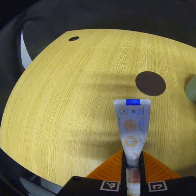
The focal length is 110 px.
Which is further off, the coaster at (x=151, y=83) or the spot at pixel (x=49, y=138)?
The coaster at (x=151, y=83)

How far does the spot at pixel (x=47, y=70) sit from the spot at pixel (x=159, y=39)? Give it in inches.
23.1 inches

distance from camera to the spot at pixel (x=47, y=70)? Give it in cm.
40.2 centimetres

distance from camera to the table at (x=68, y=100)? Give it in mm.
309 millimetres

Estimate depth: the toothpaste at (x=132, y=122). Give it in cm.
11.2 centimetres

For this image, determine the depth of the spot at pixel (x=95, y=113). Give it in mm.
276 millimetres

